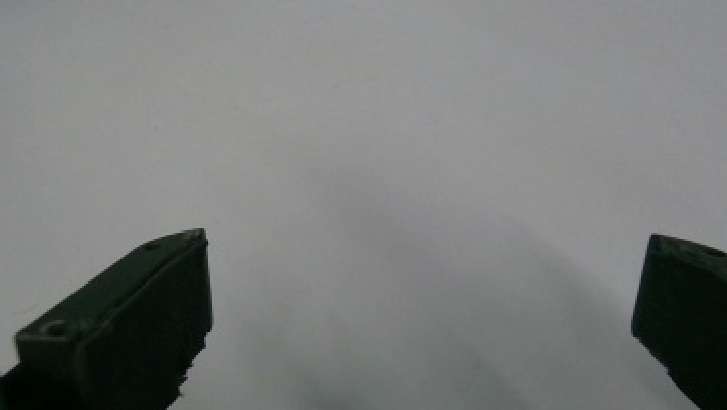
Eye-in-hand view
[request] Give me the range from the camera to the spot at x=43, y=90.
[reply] I'd estimate 20 centimeters.
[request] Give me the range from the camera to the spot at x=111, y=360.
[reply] I'd estimate 6 centimeters.
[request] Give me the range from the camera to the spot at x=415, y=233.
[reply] I'd estimate 15 centimeters.
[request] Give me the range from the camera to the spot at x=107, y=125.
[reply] I'd estimate 19 centimeters.
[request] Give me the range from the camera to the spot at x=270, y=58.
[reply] I'd estimate 21 centimeters.
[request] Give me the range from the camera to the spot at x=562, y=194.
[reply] I'd estimate 16 centimeters.
